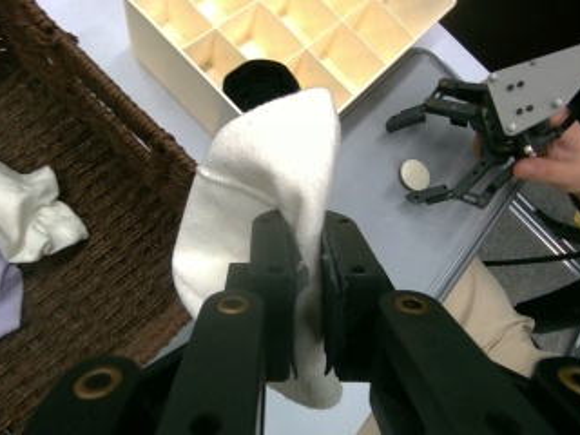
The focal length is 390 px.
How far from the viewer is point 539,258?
72.0 centimetres

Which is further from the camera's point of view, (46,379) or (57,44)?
(46,379)

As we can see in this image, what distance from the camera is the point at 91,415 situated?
0.160ft

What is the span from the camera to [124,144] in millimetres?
271

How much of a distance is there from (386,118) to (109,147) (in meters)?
0.288

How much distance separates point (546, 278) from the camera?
134.9cm

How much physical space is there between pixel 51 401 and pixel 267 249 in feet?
0.160

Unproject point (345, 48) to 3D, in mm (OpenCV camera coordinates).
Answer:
(56, -175, 408)

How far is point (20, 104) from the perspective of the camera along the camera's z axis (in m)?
0.305

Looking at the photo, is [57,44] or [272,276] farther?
[57,44]

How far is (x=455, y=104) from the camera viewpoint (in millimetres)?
391

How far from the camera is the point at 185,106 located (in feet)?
1.154

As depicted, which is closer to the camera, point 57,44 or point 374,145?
point 57,44

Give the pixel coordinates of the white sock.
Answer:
(269, 182)

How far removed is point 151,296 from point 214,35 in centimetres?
23.2

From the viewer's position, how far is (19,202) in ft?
0.830

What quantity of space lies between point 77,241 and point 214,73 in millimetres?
204

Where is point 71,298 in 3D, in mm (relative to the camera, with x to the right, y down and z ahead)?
(-164, 60, 281)
